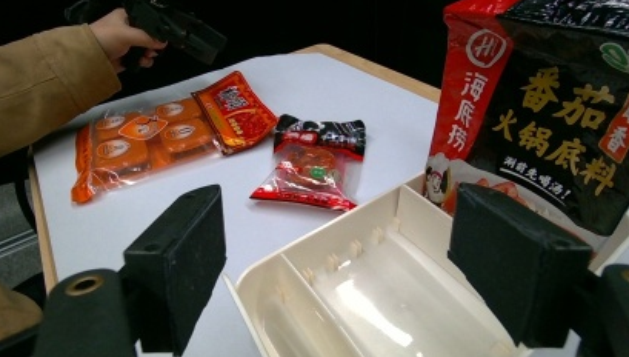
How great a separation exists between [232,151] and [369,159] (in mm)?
170

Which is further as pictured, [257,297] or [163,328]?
[257,297]

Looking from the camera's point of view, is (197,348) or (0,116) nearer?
(197,348)

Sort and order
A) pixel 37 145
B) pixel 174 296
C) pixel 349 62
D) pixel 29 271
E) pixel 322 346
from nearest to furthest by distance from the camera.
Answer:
pixel 174 296, pixel 322 346, pixel 37 145, pixel 349 62, pixel 29 271

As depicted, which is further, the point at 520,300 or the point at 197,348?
the point at 197,348

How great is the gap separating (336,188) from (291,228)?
0.06 m

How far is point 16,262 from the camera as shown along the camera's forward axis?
3.628 feet

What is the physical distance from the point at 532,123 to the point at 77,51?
498 mm

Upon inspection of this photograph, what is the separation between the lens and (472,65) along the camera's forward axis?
234mm

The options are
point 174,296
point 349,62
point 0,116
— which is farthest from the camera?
point 349,62

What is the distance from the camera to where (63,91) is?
0.42 meters

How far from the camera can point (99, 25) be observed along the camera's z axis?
17.04 inches

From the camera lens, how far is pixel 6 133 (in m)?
0.40

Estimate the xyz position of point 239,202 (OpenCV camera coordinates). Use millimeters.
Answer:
(-81, 26, 358)

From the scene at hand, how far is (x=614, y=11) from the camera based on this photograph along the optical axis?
0.502ft

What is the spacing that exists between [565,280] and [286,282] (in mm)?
199

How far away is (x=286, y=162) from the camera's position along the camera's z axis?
0.37 metres

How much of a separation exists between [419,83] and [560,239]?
1.845ft

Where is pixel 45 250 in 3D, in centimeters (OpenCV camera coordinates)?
(-27.0, 7.2, 32.9)

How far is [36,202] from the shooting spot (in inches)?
15.14

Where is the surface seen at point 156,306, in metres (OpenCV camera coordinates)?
(-0.031, 0.025, 0.065)

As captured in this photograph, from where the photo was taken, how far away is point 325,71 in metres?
0.60

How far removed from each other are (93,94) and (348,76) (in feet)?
1.28
